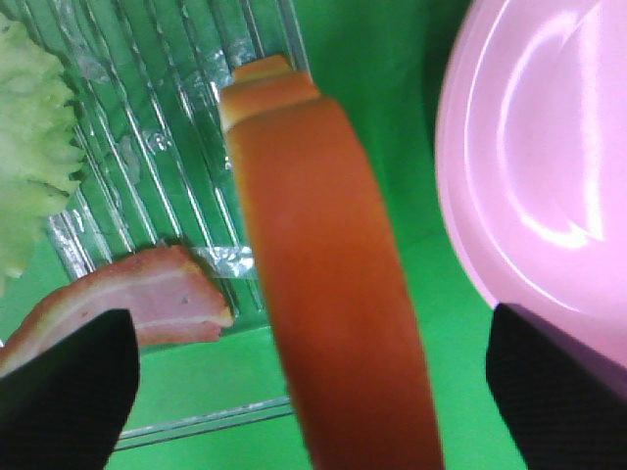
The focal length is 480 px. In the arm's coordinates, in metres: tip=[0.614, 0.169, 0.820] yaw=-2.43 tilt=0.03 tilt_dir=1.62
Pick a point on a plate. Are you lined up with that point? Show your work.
Plate: pixel (532, 136)
Going straight down, the gripper lands at: (312, 210)
Gap right in the image ≈ 0.081 m
Gap up in the image ≈ 0.036 m
Image right, in the arm's axes = (cos(yaw), sin(yaw)) = (cos(-2.43), sin(-2.43)) = (-0.757, -0.653)
Image up, in the arm's axes = (-sin(yaw), cos(yaw)) = (0.653, -0.757)
Move = gap right × image right + gap up × image up = 0.081 × (-0.757, -0.653) + 0.036 × (0.653, -0.757) = (-0.038, -0.080) m
Goal = tip + move = (0.614, 0.169) + (-0.038, -0.080) = (0.576, 0.089) m
Length of the move = √((-0.038)² + (-0.080)²) = 0.089 m
Lined up (within 0.02 m)? 0.089 ≥ 0.02, so no
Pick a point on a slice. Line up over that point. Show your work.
Slice: pixel (174, 304)
Going straight down, the gripper lands at: (312, 210)
Gap right in the image ≈ -0.057 m
Gap up in the image ≈ -0.040 m
Image right, in the arm's axes = (cos(yaw), sin(yaw)) = (cos(-2.43), sin(-2.43)) = (-0.757, -0.653)
Image up, in the arm's axes = (-sin(yaw), cos(yaw)) = (0.653, -0.757)
Move = gap right × image right + gap up × image up = -0.057 × (-0.757, -0.653) + (-0.040) × (0.653, -0.757) = (0.017, 0.068) m
Goal = tip + move = (0.614, 0.169) + (0.017, 0.068) = (0.631, 0.237) m
Length of the move = √(0.017² + 0.068²) = 0.070 m
Lined up to begin with (within 0.02 m)? 0.070 ≥ 0.02, so no
